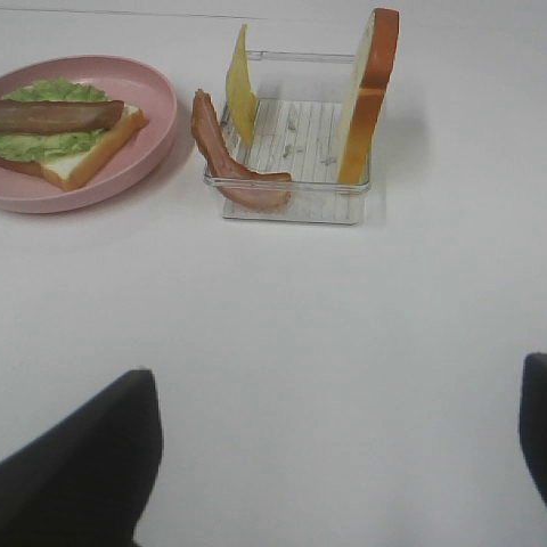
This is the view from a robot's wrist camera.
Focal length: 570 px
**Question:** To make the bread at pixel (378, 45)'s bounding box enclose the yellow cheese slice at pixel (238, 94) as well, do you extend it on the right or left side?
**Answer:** left

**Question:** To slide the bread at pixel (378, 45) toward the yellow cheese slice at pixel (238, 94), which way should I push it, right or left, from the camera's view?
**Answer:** left

